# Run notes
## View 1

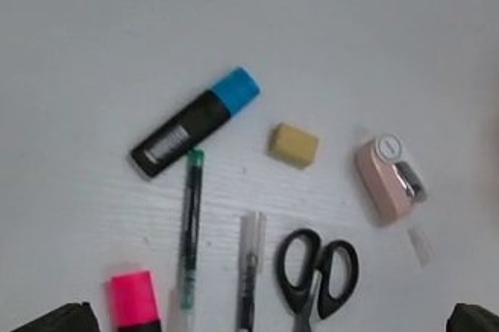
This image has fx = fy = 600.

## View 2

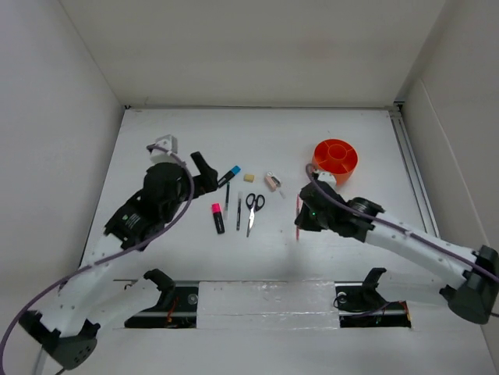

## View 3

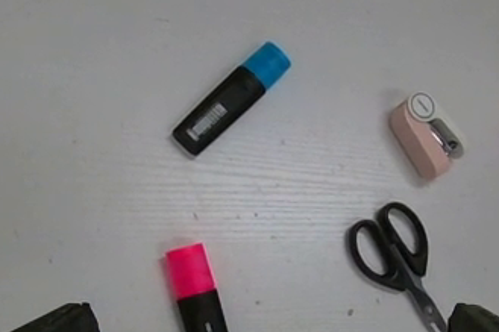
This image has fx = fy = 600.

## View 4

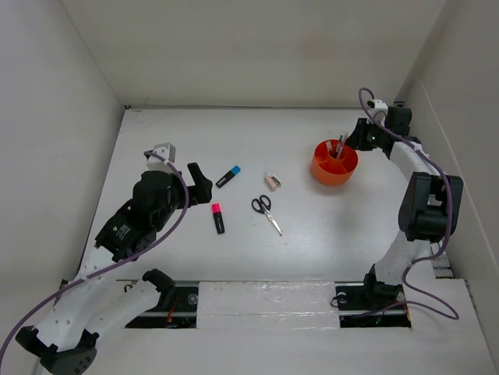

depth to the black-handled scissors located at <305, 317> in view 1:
16.9 inches.
